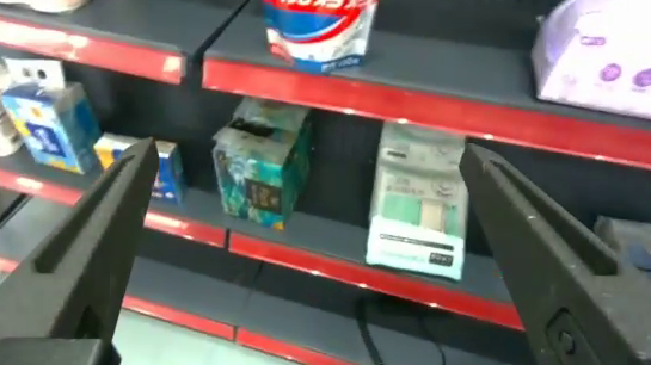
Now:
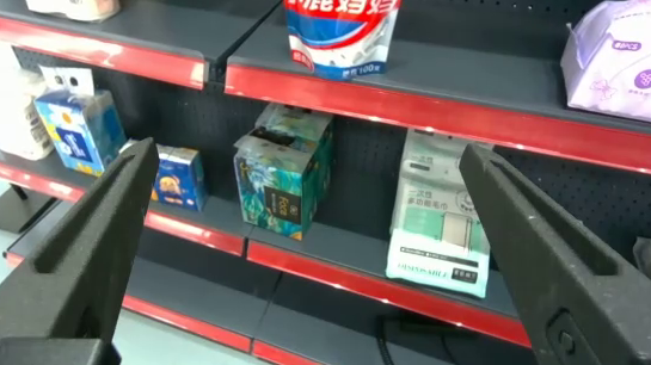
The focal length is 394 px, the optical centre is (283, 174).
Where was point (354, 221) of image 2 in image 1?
[333, 209]
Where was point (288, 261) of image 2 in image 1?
[269, 251]
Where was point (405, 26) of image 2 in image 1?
[382, 17]
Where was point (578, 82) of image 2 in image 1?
[548, 76]
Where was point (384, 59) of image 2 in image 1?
[362, 52]
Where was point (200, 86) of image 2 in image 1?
[176, 81]
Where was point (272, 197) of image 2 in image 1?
[253, 189]
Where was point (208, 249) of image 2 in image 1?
[189, 242]
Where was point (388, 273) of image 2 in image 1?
[368, 260]
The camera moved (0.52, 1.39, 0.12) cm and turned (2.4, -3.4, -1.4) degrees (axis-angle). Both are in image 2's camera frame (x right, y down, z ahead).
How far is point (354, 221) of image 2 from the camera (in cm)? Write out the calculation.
Same point in image 1: (333, 209)
Lens distortion: small
Without the rotation = (333, 209) rotated by (-2.4, 3.4, 1.4) degrees = (356, 228)
Parallax in y = 228 − 221 = 7 px, too small to triangulate
Estimated depth ≈ 80.9 cm
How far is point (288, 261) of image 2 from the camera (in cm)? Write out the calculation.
Same point in image 1: (269, 251)
Lens distortion: small
Without the rotation = (269, 251) rotated by (-2.4, 3.4, 1.4) degrees = (290, 268)
Parallax in y = 268 − 261 = 7 px, too small to triangulate
Estimated depth ≈ 75.0 cm
